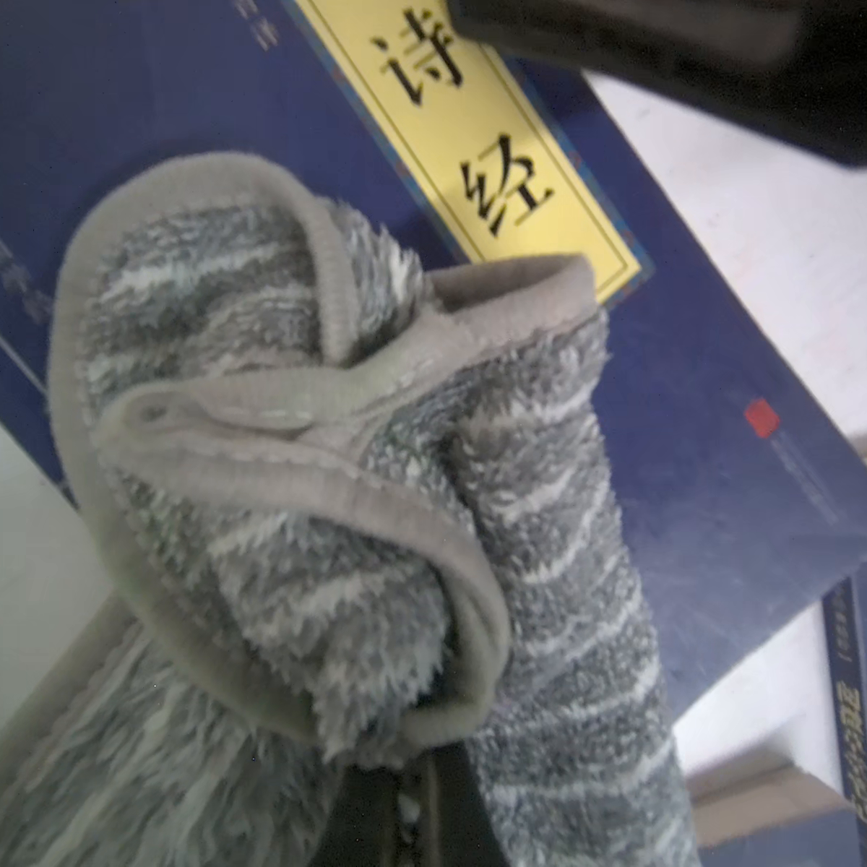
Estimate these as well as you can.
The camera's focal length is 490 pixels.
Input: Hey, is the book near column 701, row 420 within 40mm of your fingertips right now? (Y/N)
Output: N.
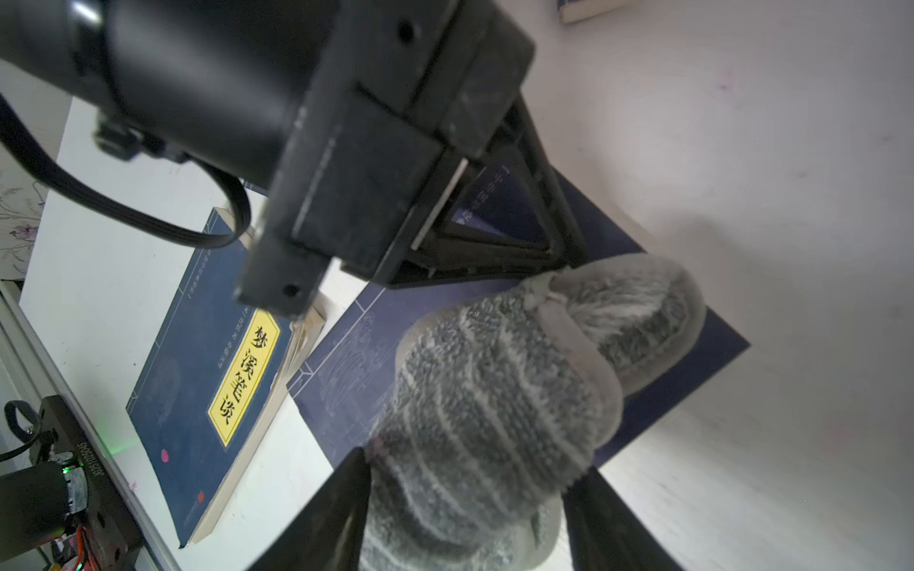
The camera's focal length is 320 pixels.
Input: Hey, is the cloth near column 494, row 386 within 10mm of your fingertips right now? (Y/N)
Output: N.
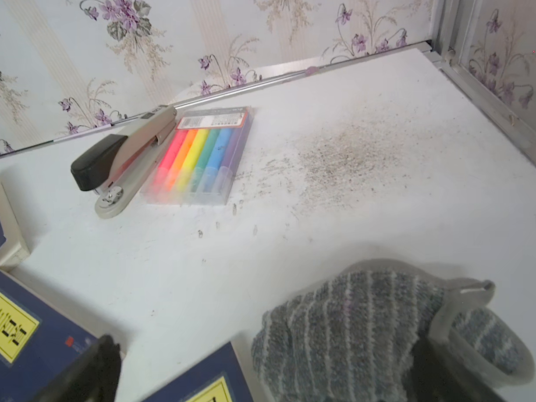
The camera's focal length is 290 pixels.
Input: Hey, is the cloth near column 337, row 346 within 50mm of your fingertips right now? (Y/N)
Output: N.
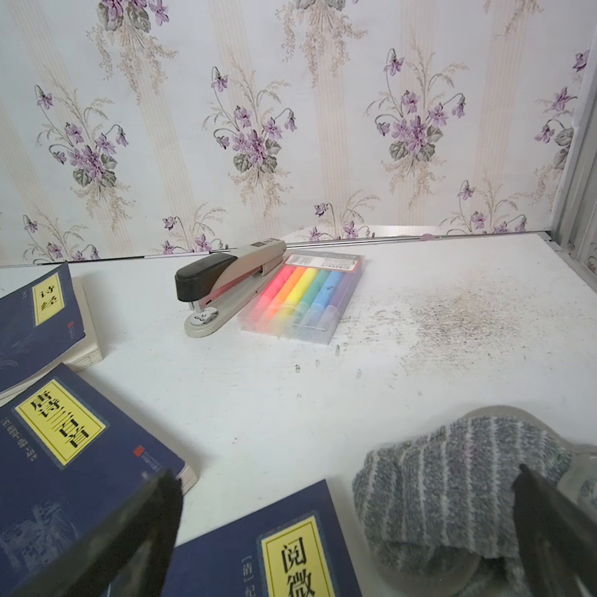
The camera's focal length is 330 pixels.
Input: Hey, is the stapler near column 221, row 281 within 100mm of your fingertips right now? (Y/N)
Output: N.
